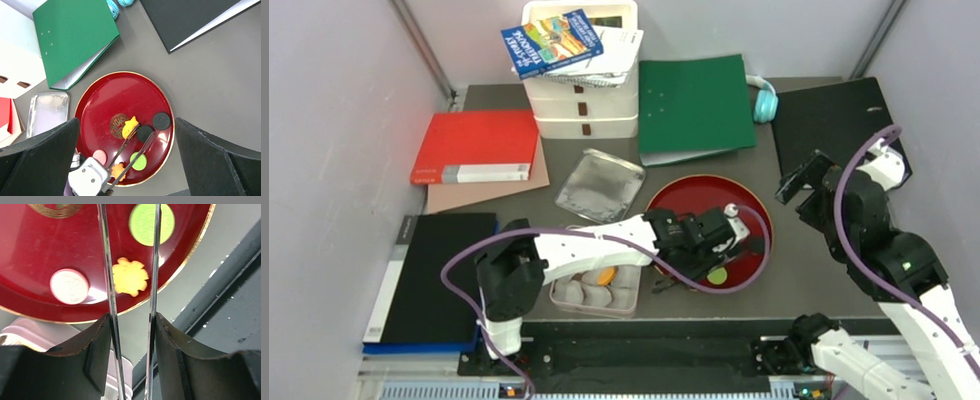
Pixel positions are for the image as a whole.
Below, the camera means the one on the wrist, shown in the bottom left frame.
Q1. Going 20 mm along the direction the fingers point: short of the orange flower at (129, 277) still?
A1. Yes.

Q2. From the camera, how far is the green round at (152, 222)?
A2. Approx. 170 mm.

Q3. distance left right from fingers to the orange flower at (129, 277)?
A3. 4 mm left.

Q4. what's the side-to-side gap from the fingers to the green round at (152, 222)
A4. 19 mm right.

